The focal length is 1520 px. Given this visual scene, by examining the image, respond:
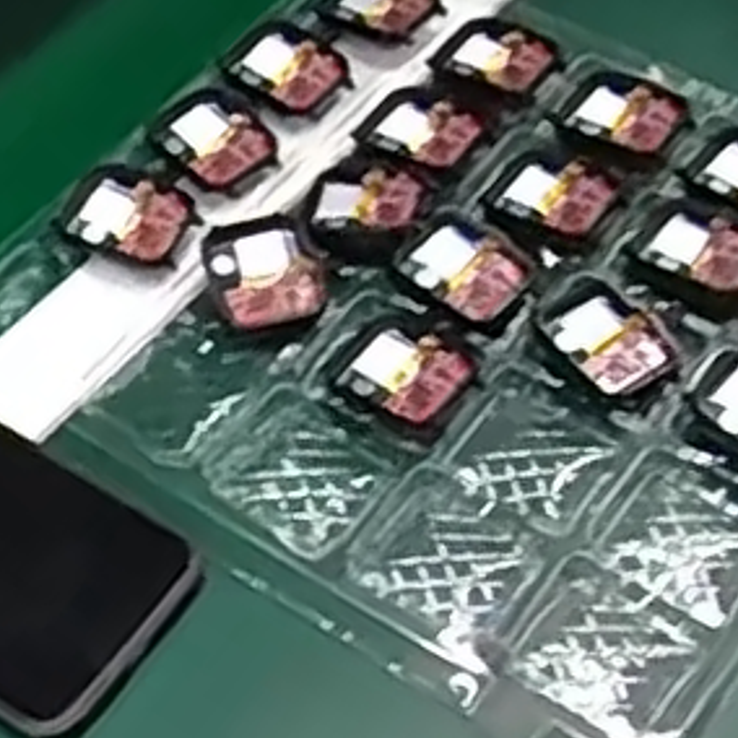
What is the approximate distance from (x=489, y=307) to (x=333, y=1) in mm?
172

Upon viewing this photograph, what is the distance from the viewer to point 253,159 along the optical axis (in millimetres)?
562

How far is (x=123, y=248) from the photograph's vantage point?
53.2 centimetres

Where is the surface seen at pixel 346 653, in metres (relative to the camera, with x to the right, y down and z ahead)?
(-0.006, 0.084, 0.443)

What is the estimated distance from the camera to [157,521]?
1.521 feet

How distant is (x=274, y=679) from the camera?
0.443m

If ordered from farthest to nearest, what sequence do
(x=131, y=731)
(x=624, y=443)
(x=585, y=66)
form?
(x=585, y=66) > (x=624, y=443) > (x=131, y=731)

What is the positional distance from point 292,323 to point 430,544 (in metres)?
0.094

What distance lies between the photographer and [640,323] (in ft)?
1.680

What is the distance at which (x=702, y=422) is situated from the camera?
483 mm

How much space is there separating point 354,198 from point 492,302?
0.064 m

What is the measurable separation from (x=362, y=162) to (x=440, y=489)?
140mm

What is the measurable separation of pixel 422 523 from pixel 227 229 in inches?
5.05

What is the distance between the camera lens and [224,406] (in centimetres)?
49.4

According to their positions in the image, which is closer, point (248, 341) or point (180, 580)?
point (180, 580)

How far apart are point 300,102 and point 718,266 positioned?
0.547 feet

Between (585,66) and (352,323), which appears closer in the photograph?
(352,323)

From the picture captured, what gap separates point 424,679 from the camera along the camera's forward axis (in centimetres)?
43.4

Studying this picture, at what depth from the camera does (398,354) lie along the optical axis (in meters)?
0.497

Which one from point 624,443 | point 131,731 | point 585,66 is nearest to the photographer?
point 131,731

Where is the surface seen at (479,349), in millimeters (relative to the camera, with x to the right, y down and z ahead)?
(36, -6, 504)

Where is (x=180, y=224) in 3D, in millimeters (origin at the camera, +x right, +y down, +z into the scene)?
(-67, -51, 537)
